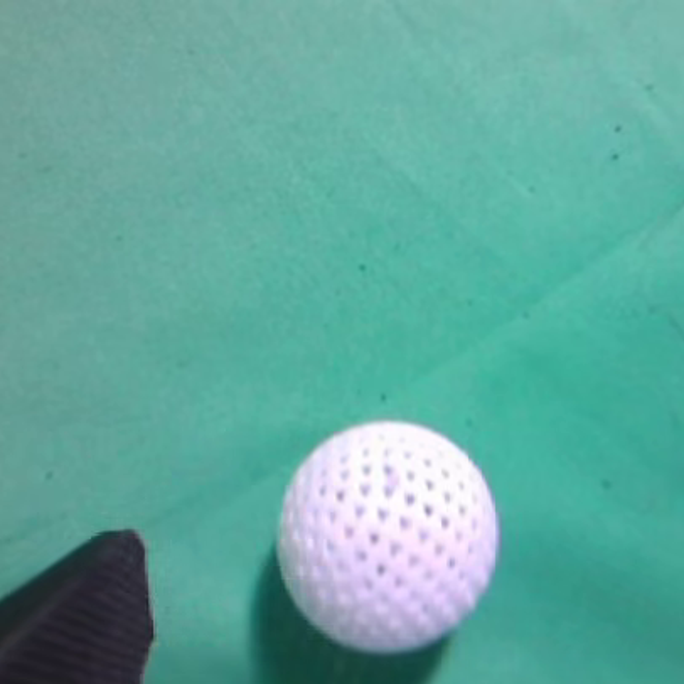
State the distance between the gripper fingertips and the ball.
1.8 cm
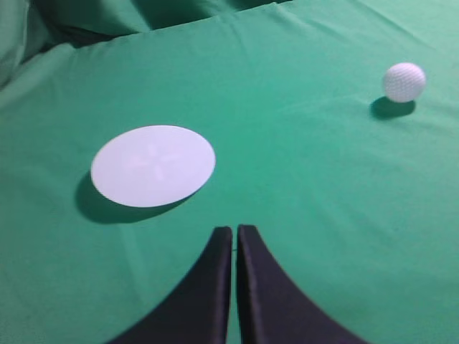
State the distance between the gripper fingertips and the white round plate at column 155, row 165.
[A] 99.2 cm [B] 24.3 cm [C] 200.3 cm [D] 49.1 cm
B
